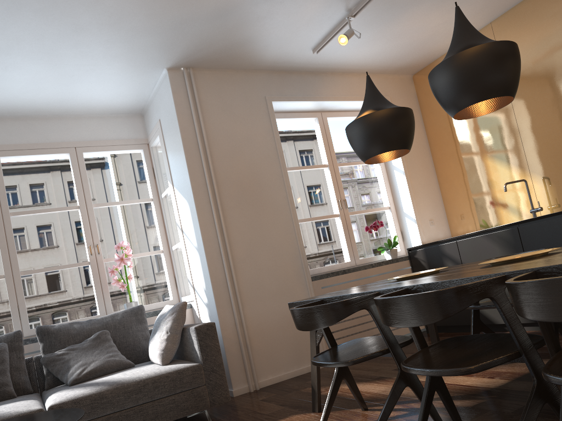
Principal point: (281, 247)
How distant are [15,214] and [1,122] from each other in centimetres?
84

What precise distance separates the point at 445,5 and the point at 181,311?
10.9 feet

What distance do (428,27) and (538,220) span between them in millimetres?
2012

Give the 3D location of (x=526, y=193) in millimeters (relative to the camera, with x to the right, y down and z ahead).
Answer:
(2286, -495, 4516)

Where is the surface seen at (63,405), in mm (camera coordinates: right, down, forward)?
(-1263, 926, 2824)

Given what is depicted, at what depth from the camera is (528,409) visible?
1630mm

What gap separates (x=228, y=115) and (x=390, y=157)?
5.94 ft

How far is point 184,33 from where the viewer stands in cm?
363

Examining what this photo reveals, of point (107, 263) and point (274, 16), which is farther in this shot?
point (107, 263)

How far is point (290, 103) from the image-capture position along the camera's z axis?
4.69 m

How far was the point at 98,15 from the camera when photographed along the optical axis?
126 inches

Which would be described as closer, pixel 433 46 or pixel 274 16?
pixel 274 16

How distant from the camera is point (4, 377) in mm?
3286

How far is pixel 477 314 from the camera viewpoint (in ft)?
10.6

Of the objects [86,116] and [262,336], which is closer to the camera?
[262,336]

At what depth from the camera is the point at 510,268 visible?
177cm

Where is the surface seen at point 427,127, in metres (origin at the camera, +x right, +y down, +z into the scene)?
(1.64, -1.33, 5.41)

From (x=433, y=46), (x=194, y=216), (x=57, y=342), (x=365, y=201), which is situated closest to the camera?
(x=57, y=342)

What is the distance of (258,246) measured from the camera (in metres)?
4.23

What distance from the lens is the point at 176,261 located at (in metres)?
16.7

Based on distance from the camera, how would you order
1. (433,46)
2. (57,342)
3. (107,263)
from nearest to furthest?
(57,342) < (433,46) < (107,263)

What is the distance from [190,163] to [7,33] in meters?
1.53

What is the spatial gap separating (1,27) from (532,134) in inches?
168
